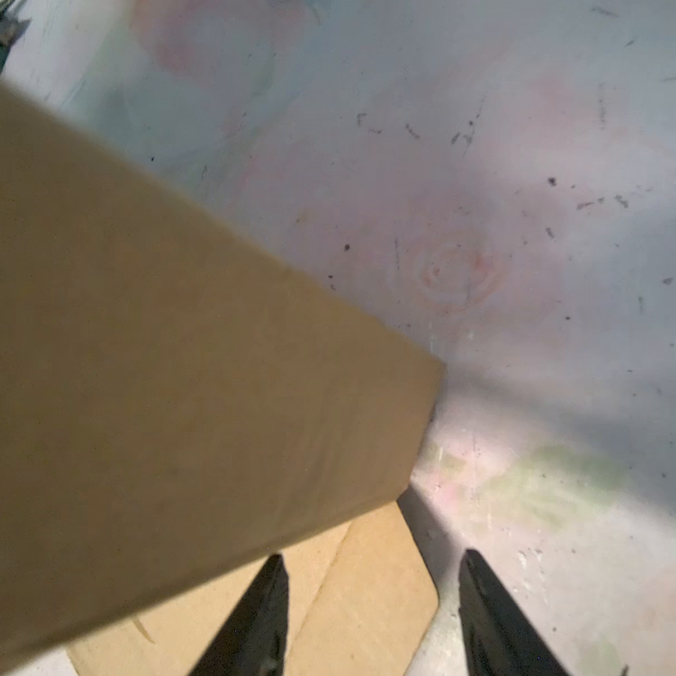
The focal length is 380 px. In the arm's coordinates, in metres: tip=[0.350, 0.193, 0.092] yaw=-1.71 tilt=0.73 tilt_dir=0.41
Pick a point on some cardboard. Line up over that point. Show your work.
Cardboard: pixel (364, 595)
Going straight down, the gripper lands at: (440, 503)
Offset right in the picture ≈ -0.035 m
Offset up in the picture ≈ -0.039 m
Picture right, in the arm's axes = (cos(yaw), sin(yaw)) = (cos(-1.71), sin(-1.71)) = (-0.139, -0.990)
Picture up, in the arm's axes = (-sin(yaw), cos(yaw)) = (0.990, -0.139)
Move = offset right * picture right + offset up * picture up = -0.035 * (-0.139, -0.990) + (-0.039) * (0.990, -0.139) = (-0.034, 0.040) m
Target = tip + move = (0.350, 0.193) + (-0.034, 0.040) = (0.316, 0.233) m
Length of the move = sqrt((-0.034)^2 + 0.040^2) = 0.052 m
Already lined up (within 0.02 m)? 0.052 >= 0.02, so no
